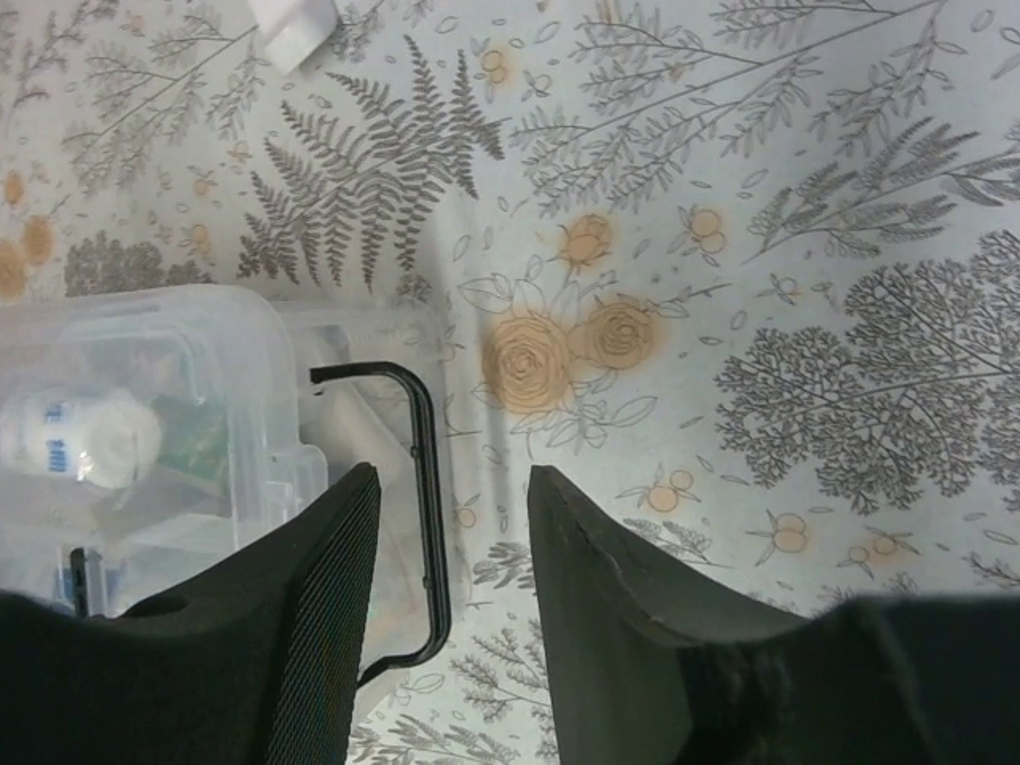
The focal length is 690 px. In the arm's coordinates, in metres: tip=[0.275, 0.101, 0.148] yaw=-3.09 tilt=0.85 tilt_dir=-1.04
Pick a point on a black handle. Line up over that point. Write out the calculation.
Black handle: at (368, 367)
Going straight down, the gripper lands at: (626, 390)
Offset right in the image ≈ -0.092 m
Offset up in the image ≈ 0.010 m
Image right, in the arm's axes = (cos(yaw), sin(yaw)) = (cos(-3.09), sin(-3.09)) = (-0.999, -0.052)
Image up, in the arm's axes = (-sin(yaw), cos(yaw)) = (0.052, -0.999)
Move = offset right · image right + offset up · image up = -0.092 · (-0.999, -0.052) + 0.010 · (0.052, -0.999) = (0.092, -0.005) m
Goal = tip + move = (0.275, 0.101) + (0.092, -0.005) = (0.367, 0.096) m
Length of the move = √(0.092² + (-0.005)²) = 0.092 m
Lined up before moving (within 0.02 m)? 0.092 ≥ 0.02, so no
